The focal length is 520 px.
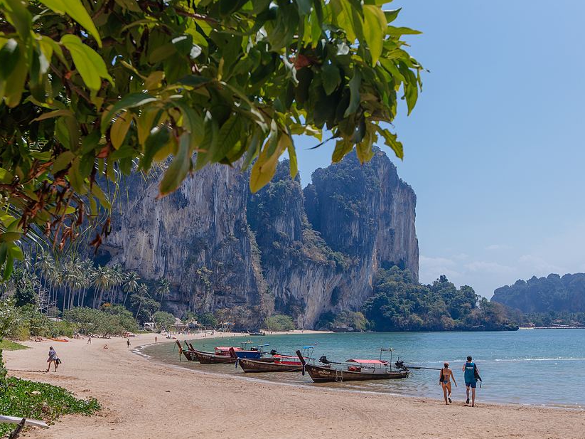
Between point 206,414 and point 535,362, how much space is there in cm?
3741

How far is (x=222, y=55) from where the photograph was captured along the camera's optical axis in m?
1.16

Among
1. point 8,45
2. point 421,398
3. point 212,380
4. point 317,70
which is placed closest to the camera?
point 8,45

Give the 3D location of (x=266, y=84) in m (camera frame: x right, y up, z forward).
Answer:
(-0.07, 0.36, 1.39)

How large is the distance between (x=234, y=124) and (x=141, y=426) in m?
10.4

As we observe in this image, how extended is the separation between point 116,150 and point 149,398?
49.3 ft

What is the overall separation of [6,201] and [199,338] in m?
72.9

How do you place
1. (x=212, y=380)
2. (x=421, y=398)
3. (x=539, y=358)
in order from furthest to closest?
(x=539, y=358) > (x=212, y=380) > (x=421, y=398)

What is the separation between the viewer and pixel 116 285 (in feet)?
246

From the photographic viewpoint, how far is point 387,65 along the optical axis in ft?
4.36

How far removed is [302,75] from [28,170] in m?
1.06

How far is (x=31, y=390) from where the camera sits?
10.8 meters

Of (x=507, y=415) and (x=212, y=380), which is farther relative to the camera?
(x=212, y=380)

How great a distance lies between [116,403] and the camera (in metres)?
12.9

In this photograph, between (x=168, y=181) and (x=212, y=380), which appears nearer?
(x=168, y=181)

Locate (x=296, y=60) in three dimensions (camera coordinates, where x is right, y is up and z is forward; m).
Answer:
(0.01, 0.39, 1.26)

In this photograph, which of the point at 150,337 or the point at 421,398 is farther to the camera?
the point at 150,337

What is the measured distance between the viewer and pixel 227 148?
1.07 m

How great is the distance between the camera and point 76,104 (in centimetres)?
132

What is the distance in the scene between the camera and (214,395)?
16.6 m

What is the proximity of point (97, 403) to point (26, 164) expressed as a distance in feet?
37.7

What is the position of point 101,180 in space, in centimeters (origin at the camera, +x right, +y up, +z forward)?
(-419, 86, 1116)

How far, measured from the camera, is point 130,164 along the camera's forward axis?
1.35 m
